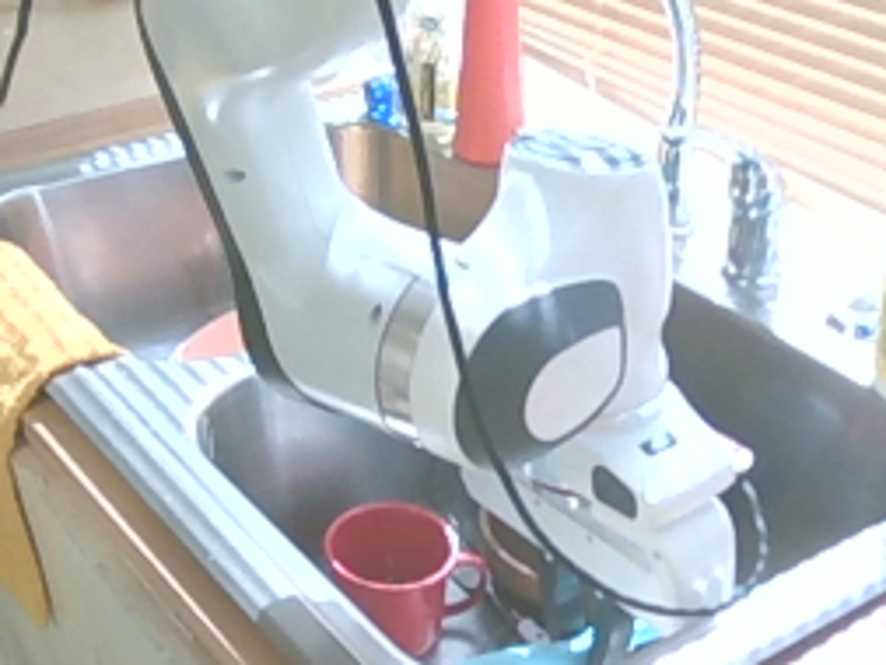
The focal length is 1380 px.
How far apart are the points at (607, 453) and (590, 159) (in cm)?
14.8
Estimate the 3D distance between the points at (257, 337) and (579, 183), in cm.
17.0
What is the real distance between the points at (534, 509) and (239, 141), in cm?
29.7
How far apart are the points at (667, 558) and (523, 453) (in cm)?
11.8
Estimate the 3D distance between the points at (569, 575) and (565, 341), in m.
0.241
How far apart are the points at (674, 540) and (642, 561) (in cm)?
3.8
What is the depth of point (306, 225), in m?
0.633
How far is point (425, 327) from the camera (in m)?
0.602
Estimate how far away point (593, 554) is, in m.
0.766
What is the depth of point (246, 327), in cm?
65.8
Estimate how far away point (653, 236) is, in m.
0.657
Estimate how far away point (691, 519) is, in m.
0.706
